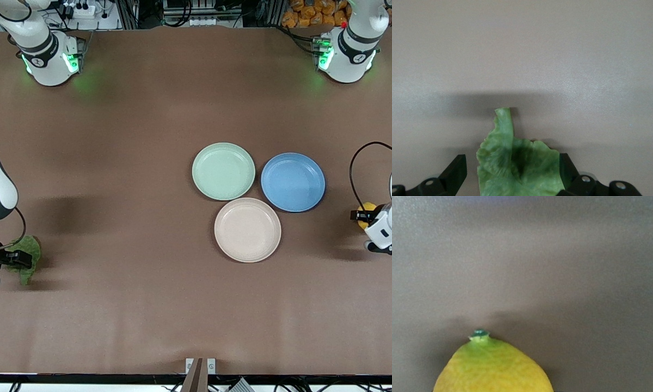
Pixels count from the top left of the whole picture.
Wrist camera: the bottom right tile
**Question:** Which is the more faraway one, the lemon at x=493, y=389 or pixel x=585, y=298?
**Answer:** pixel x=585, y=298

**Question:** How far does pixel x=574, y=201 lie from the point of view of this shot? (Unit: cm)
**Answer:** 12.0 centimeters

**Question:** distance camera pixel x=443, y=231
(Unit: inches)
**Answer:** 4.9 inches

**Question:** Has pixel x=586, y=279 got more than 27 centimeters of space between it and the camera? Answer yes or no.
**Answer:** no

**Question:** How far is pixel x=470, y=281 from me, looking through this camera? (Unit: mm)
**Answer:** 133 millimeters

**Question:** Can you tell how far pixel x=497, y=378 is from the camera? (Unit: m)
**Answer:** 0.109 meters

